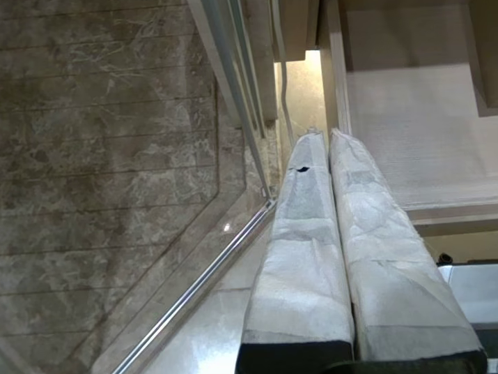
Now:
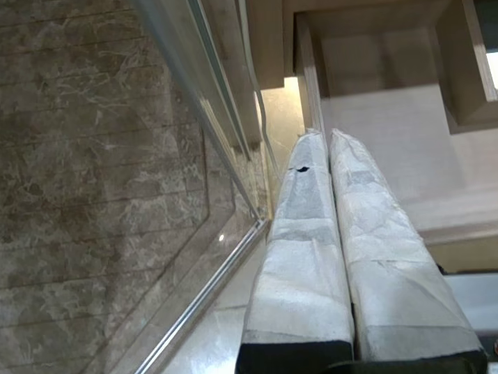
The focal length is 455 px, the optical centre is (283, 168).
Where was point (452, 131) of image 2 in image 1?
[481, 113]
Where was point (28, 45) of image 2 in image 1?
[43, 9]
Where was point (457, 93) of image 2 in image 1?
[488, 73]
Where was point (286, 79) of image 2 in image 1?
[308, 53]
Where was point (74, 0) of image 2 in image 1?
out of view
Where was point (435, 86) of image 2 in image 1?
[465, 65]
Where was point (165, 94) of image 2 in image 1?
[180, 66]
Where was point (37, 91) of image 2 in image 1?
[49, 57]
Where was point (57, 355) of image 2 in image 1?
[55, 327]
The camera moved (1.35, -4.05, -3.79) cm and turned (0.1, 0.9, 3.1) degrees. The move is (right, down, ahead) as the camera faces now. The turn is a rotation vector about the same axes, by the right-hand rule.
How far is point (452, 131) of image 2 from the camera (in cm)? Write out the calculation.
Same point in image 1: (481, 113)
Lens distortion: small
Without the rotation = (481, 113) rotated by (-0.1, -0.9, -3.1) degrees = (469, 104)
Disparity in y = 104 - 131 = -27 px
Pixels from centre = 104 - 168 = -64 px
Depth = (focal length · move down - pixels from centre · move ahead) / disparity = (455 · (-4.05) - (-64) · (-3.79)) / (-27) = (-1842.75 - 242.56) / (-27) = -2085.31 / (-27) = 77.2 cm
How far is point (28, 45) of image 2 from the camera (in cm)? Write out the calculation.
Same point in image 1: (43, 9)
Lens distortion: small
Without the rotation = (43, 9) rotated by (-0.1, -0.9, -3.1) degrees = (26, 22)
Disparity in y = 22 - 45 = -23 px
Pixels from centre = 22 - 168 = -146 px
Depth = (focal length · move down - pixels from centre · move ahead) / disparity = (455 · (-4.05) - (-146) · (-3.79)) / (-23) = (-1842.75 - 553.34) / (-23) = -2396.09 / (-23) = 104.2 cm
